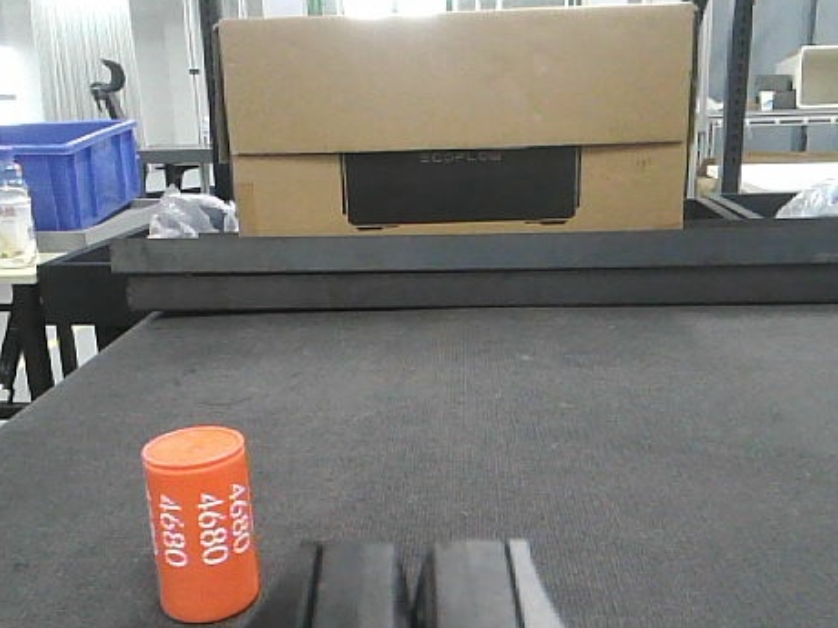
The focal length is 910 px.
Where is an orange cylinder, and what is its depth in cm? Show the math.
Position in the image: (203, 523)
Edge pixels: (190, 426), (216, 621)
Apparent size = √((216 - 190)² + (621 - 426)²) = 197 px
True size ≈ 8.8 cm
Depth = focal length · true size / apparent size = 910 · 8.8 / 197 = 40.6 cm
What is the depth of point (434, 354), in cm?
75.9
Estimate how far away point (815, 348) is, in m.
0.759
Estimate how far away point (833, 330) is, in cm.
80.6
